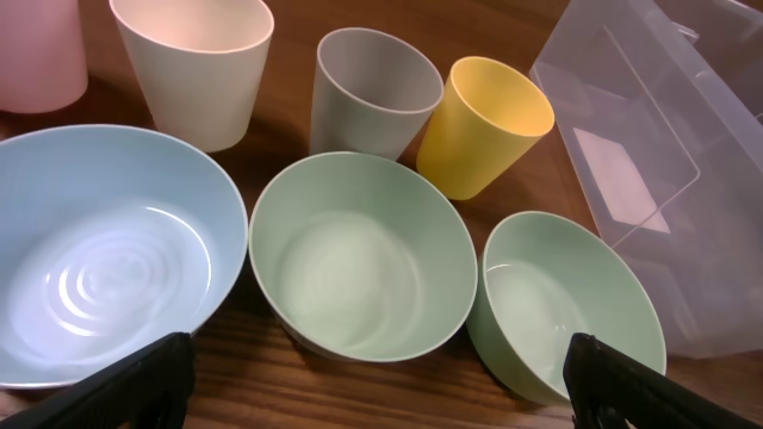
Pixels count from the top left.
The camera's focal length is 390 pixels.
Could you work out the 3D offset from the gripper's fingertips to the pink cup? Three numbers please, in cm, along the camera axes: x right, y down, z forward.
-18.5, -11.4, 11.5
